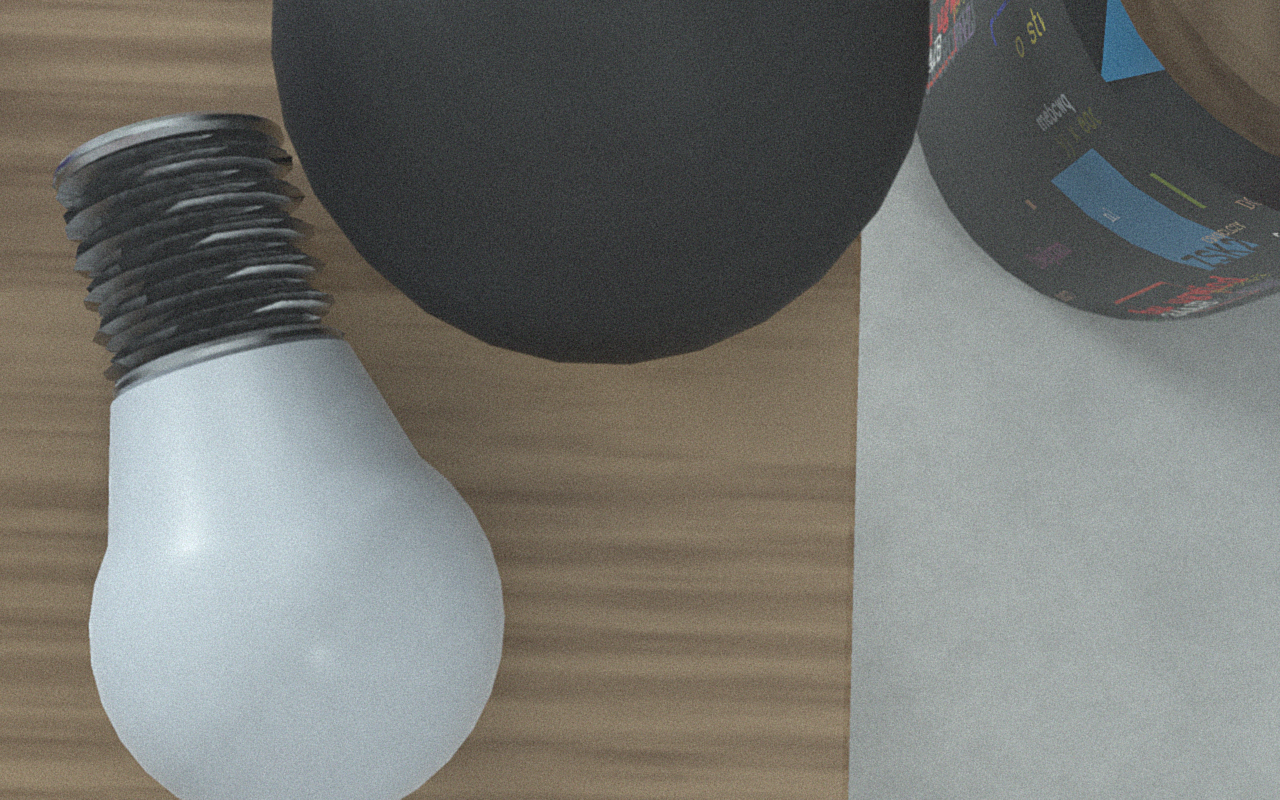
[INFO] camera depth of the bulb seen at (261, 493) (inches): 5.6
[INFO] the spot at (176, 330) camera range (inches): 5.9
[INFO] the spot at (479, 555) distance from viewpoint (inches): 6.0
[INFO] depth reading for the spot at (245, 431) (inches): 5.7
